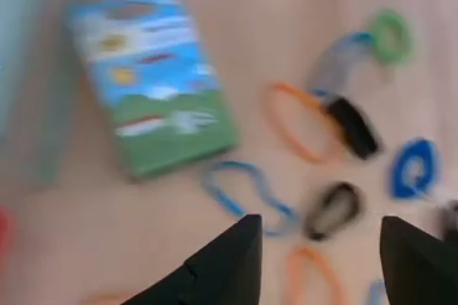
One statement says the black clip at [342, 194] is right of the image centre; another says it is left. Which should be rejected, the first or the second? the second
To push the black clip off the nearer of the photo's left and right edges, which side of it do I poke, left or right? left
